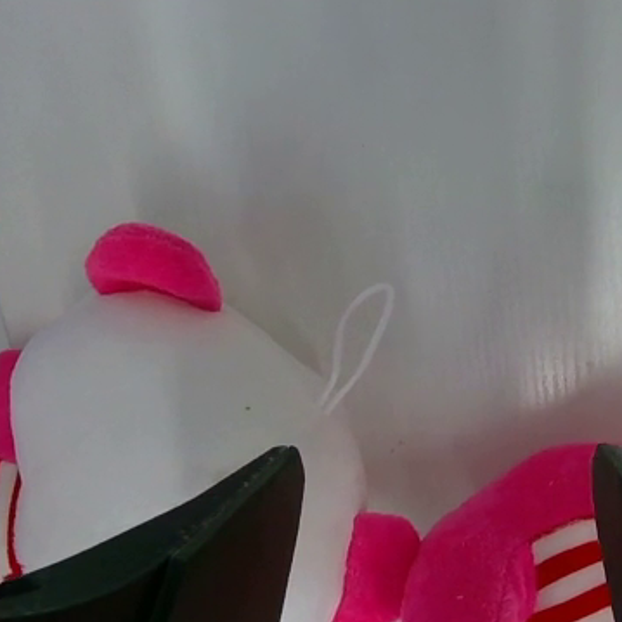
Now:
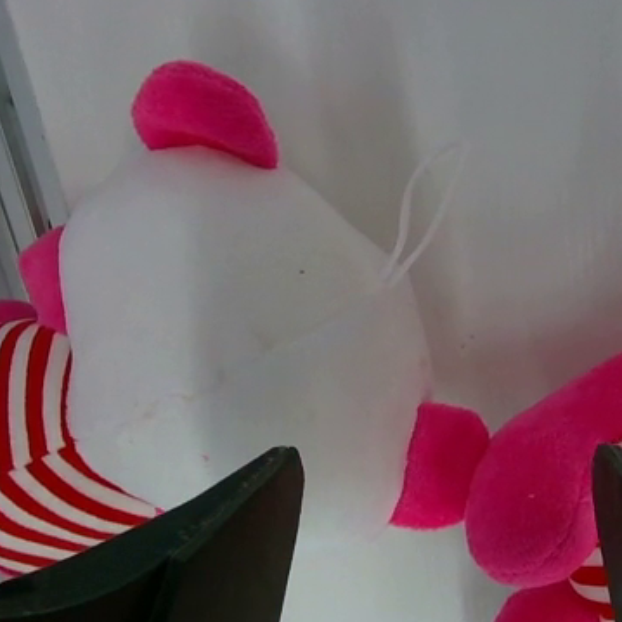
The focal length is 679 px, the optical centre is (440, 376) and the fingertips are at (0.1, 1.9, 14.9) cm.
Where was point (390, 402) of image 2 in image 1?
[331, 515]
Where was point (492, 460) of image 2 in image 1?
[424, 562]
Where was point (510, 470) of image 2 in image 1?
[440, 571]
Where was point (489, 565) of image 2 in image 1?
out of view
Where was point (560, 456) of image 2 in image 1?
[484, 557]
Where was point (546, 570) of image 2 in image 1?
out of view
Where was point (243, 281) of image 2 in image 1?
[194, 416]
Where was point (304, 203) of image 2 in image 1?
[246, 339]
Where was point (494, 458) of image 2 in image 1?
[425, 560]
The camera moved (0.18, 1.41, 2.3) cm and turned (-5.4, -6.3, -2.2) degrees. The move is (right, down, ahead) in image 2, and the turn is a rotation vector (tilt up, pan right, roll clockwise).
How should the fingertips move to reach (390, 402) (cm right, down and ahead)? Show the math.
Match in image 1: (331, 515)
Lens distortion: small
With the camera's turn undone = (331, 515) rotated by (5.4, 6.3, 2.2) degrees = (404, 445)
Disparity in y = 445 - 402 = 43 px
Pixels from centre = 445 - 376 = 69 px
Depth = (focal length × move down - pixels from centre × move ahead) / disparity = (679 × 1.41 - 69 × 2.3) / 43 = (957.39 - 158.7) / 43 = 798.69 / 43 = 18.6 cm
Right of the camera = (x - centre x) × depth / focal length = (390 - 440) × 18.6 / 679 = -1.4 cm
Down from the camera = (y - centre y) × depth / focal length = (402 - 376) × 18.6 / 679 = 0.7 cm
From the fingertips = (right, down, depth) - fingertips = (-1.4, 0.7, 18.6) - (0.1, 1.9, 14.9) = (-1.5, -1.2, 3.7) cm
Would closing now pinch that exact spot? no
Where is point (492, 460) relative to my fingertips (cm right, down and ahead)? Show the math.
Match in image 1: (424, 562)
Lens distortion: small
With the camera's turn undone = (424, 562) rotated by (5.4, 6.3, 2.2) degrees = (493, 496)
Disparity in y = 496 - 460 = 36 px
Pixels from centre = 496 - 376 = 120 px
Depth = (focal length × move down - pixels from centre × move ahead) / disparity = (679 × 1.41 - 120 × 2.3) / 36 = (957.39 - 276) / 36 = 681.39 / 36 = 18.9 cm
Right of the camera = (x - centre x) × depth / focal length = (492 - 440) × 18.9 / 679 = 1.4 cm
Down from the camera = (y - centre y) × depth / focal length = (460 - 376) × 18.9 / 679 = 2.3 cm
From the fingertips = (right, down, depth) - fingertips = (1.4, 2.3, 18.9) - (0.1, 1.9, 14.9) = (1.3, 0.4, 4.0) cm
Would closing now pinch that exact spot? no
